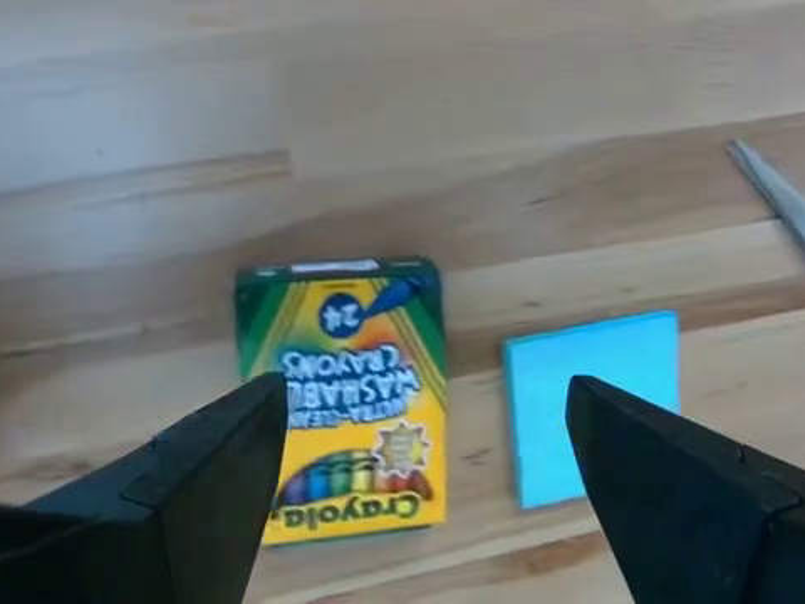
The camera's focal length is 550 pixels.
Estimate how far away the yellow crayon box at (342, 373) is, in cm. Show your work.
Physical span ≈ 10.3 cm
Edge pixels: (335, 263), (354, 534)
Span in pixels = √((354 − 335)² + (534 − 263)²) = 272 px
Depth = focal length × physical span / span in pixels = 550 × 10.3 / 272 = 20.8 cm
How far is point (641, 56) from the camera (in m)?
0.220
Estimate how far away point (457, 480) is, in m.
0.244
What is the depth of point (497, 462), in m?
0.244
